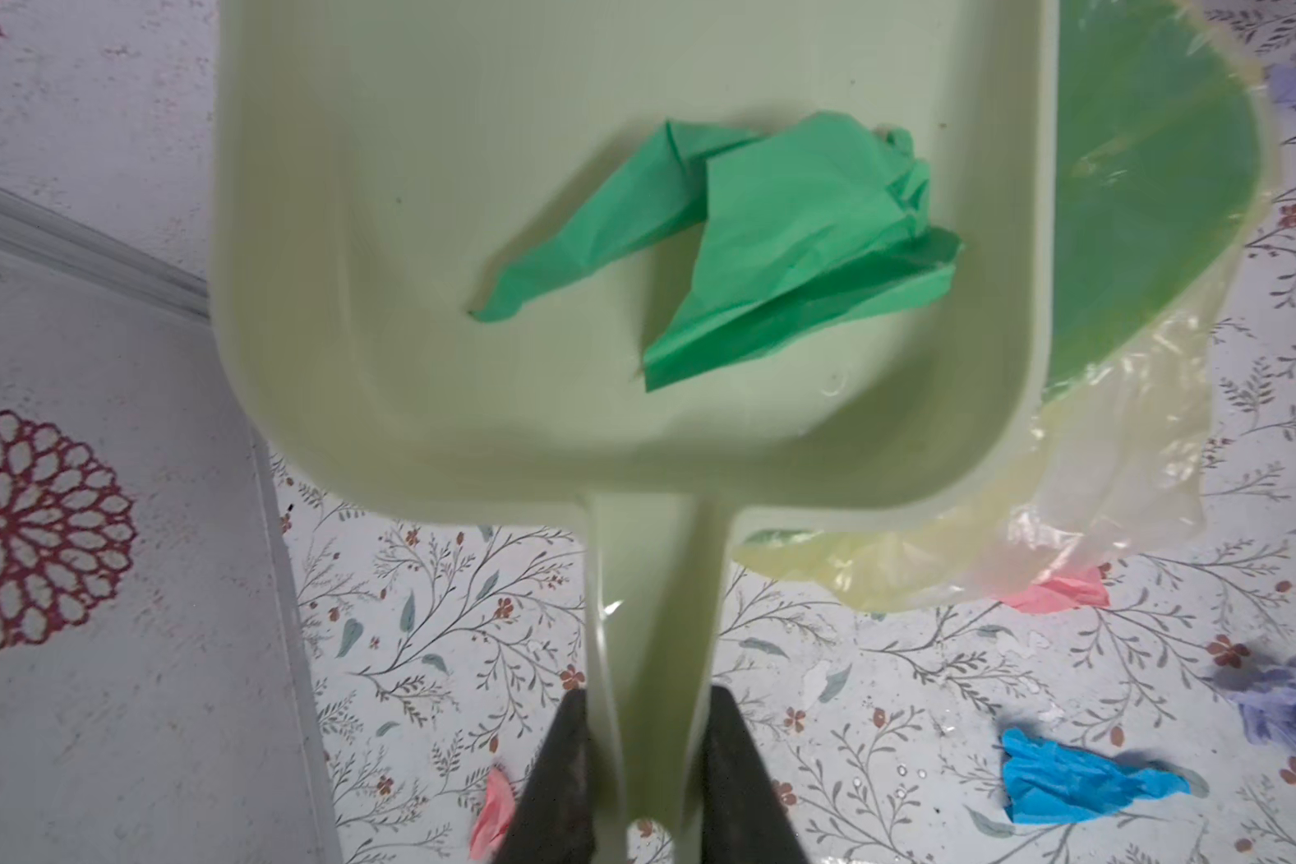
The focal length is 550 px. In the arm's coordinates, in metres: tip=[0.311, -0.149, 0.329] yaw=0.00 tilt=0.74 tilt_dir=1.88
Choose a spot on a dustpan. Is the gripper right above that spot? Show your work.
Dustpan: at (432, 169)
Where the gripper would land: (640, 723)
Gap right in the image ≈ -0.033 m
Gap up in the image ≈ 0.090 m
Image right, in the arm's axes = (cos(yaw), sin(yaw)) = (cos(0.00), sin(0.00)) = (1.000, 0.000)
Image up, in the arm's axes = (-sin(yaw), cos(yaw)) = (0.000, 1.000)
Move = gap right × image right + gap up × image up = -0.033 × (1.000, 0.000) + 0.090 × (0.000, 1.000) = (-0.033, 0.090) m
New position = tip + move = (0.311, -0.149) + (-0.033, 0.090) = (0.278, -0.059) m
Distance to move = √((-0.033)² + 0.090²) = 0.096 m
Lined up (within 0.02 m)? 0.096 ≥ 0.02, so no
